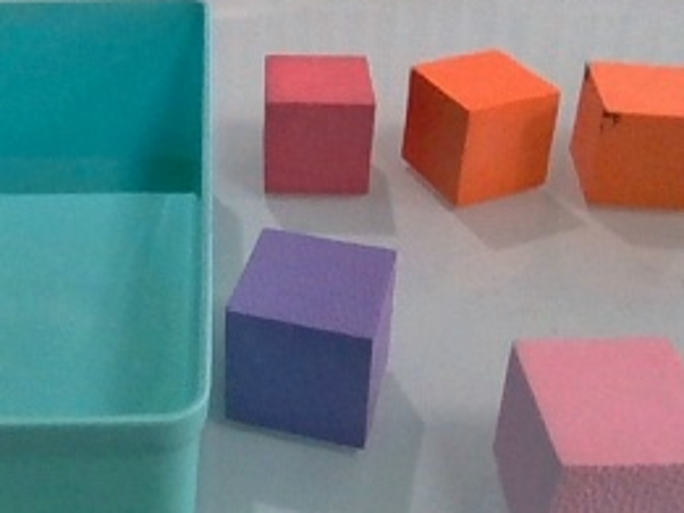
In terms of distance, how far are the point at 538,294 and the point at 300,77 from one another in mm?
169

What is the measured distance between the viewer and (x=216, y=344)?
477 mm

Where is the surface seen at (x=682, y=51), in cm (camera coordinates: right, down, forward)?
(24.5, -15.0, 78.1)

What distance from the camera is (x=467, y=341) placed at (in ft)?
1.640

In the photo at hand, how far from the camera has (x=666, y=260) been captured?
56.4 cm

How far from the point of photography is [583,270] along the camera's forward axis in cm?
55.0

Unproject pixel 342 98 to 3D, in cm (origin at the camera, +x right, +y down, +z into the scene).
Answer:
(0.0, -8.4, 55.3)

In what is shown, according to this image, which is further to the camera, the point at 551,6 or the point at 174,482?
the point at 551,6

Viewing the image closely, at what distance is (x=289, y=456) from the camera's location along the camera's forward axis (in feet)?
1.419

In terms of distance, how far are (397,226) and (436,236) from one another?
0.84 inches

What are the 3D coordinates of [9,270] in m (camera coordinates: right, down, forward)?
(-0.167, 0.008, 0.513)

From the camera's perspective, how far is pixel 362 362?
40.7 cm

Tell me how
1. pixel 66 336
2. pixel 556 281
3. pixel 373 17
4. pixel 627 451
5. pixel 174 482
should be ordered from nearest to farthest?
pixel 174 482 → pixel 627 451 → pixel 66 336 → pixel 556 281 → pixel 373 17

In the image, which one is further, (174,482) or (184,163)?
(184,163)

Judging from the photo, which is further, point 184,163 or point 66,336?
point 184,163

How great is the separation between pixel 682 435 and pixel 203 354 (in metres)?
0.163

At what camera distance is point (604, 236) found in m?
0.575

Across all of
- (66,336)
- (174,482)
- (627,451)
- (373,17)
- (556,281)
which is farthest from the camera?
(373,17)

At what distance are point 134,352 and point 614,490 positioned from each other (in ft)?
0.700

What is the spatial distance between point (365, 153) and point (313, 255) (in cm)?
14.9

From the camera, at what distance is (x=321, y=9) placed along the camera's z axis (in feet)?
2.680

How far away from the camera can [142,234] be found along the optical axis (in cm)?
54.6

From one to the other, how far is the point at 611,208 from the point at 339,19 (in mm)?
294
